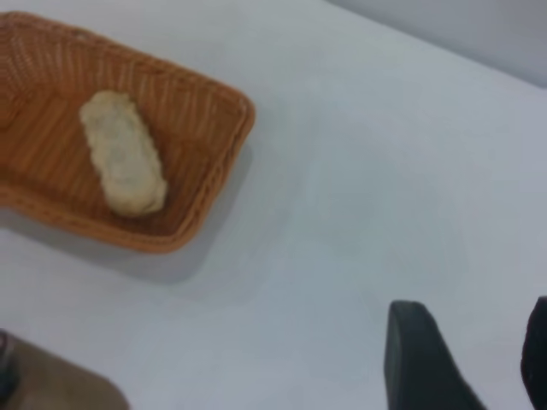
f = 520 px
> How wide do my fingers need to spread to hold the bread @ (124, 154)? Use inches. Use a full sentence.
The bread @ (124, 154) has a width of 2.4 inches.
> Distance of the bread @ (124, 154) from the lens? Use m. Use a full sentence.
The depth of the bread @ (124, 154) is 0.522 metres.
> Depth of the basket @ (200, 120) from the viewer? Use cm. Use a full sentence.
From where the picture was taken, the basket @ (200, 120) is about 56.8 centimetres away.
